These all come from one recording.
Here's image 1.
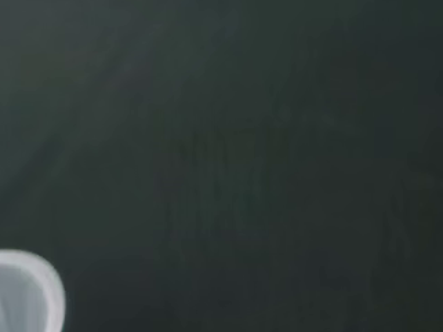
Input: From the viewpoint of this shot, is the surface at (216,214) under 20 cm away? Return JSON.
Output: {"result": false}
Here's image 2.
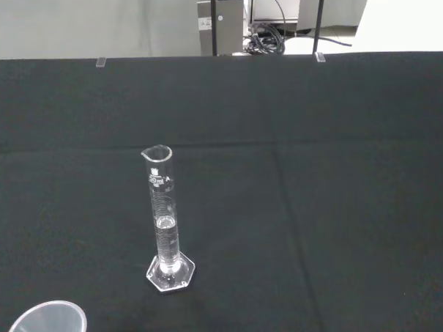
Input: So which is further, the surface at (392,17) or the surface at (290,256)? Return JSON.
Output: {"result": "surface at (392,17)"}
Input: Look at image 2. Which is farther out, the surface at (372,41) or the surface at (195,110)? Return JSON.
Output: {"result": "surface at (372,41)"}
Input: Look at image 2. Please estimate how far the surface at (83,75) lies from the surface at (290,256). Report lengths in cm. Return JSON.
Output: {"result_cm": 61.7}
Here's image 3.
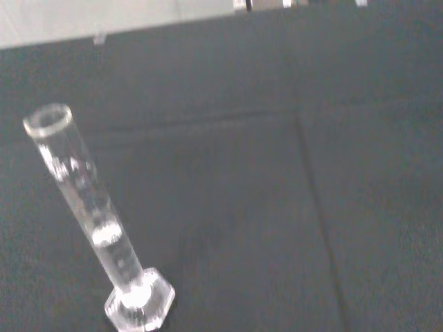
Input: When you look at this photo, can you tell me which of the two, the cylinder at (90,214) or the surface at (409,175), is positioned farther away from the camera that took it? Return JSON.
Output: {"result": "surface at (409,175)"}
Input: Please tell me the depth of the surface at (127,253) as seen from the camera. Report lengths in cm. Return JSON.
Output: {"result_cm": 32.8}
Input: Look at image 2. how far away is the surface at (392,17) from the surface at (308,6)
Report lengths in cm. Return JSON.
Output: {"result_cm": 92.8}
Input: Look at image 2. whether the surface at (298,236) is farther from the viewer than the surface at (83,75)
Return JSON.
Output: {"result": false}
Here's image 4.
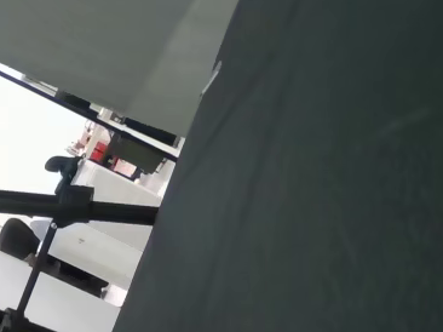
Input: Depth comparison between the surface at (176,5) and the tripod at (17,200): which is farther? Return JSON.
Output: {"result": "surface at (176,5)"}
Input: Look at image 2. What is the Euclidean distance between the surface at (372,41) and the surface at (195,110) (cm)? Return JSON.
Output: {"result_cm": 123.1}
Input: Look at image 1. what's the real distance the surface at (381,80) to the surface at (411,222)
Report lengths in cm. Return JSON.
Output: {"result_cm": 9.1}
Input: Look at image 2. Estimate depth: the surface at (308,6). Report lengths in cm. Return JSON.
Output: {"result_cm": 256.1}
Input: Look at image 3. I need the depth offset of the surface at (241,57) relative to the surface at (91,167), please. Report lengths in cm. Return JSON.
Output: {"result_cm": 42.2}
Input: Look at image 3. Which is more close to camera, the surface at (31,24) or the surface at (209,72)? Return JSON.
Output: {"result": "surface at (209,72)"}
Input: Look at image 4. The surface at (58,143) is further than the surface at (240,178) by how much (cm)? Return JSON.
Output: {"result_cm": 691.1}
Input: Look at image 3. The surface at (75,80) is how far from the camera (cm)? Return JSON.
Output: {"result_cm": 72.2}
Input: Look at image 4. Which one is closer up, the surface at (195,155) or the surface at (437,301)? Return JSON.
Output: {"result": "surface at (437,301)"}
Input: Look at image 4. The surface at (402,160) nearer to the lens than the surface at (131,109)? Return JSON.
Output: {"result": true}
